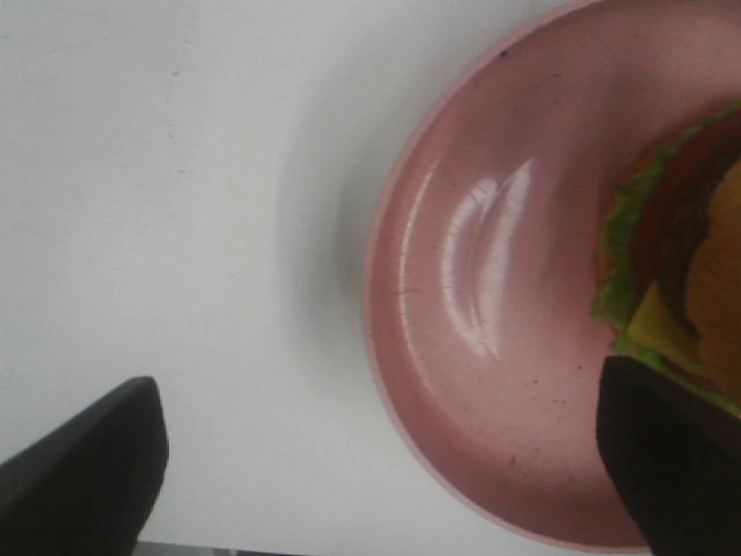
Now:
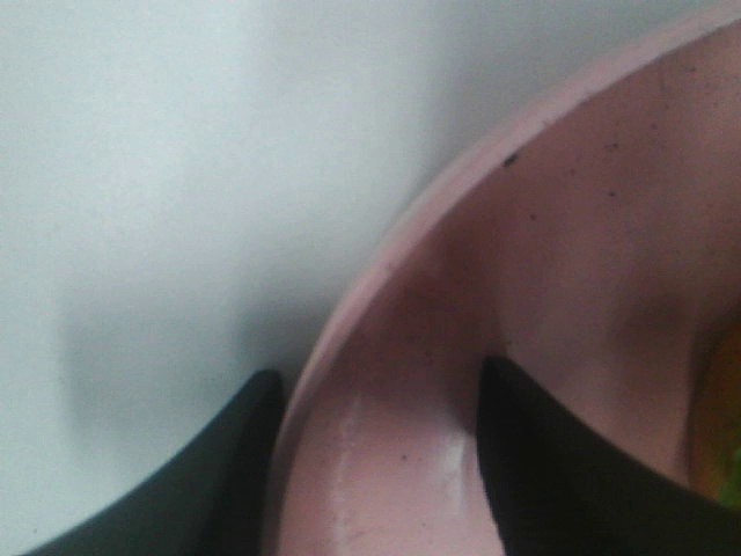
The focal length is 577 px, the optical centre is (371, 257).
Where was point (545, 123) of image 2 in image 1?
[550, 71]
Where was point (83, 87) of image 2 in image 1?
[350, 37]
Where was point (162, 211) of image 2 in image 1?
[372, 97]
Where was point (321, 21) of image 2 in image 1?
[454, 19]
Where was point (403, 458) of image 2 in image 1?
[469, 238]
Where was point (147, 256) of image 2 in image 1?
[362, 118]
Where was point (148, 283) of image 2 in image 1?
[360, 131]
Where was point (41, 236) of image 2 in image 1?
[318, 103]
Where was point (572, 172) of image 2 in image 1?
[561, 95]
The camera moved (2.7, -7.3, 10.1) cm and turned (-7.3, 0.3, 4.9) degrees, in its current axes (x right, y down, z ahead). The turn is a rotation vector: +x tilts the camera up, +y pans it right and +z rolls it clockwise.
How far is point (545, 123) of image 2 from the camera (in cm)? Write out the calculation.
In image 1: (550, 71)
Lens distortion: small
Corrected for the turn = (550, 71) rotated by (7.3, -0.3, -4.9) degrees = (536, -29)
Shift in y = -29 − 123 = -152 px
Pixels from centre = -29 − 257 = -286 px
Depth = (focal length × move down − pixels from centre × move ahead) ÷ shift = (577 × (-7.3) − (-286) × 10.1) ÷ (-152) = (-4212.1 − (-2888.6)) ÷ (-152) = -1323.5 ÷ (-152) = 8.7 cm
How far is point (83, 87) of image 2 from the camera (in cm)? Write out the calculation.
In image 1: (350, 37)
Lens distortion: small
Corrected for the turn = (350, 37) rotated by (7.3, -0.3, -4.9) degrees = (323, -49)
Shift in x = 323 − 83 = 240 px
Pixels from centre = 323 − 371 = -48 px
Depth = (focal length × move right − pixels from centre × move ahead) ÷ shift = (577 × 2.7 − (-48) × 10.1) ÷ 240 = (1557.9 − (-484.8)) ÷ 240 = 2042.7 ÷ 240 = 8.5 cm
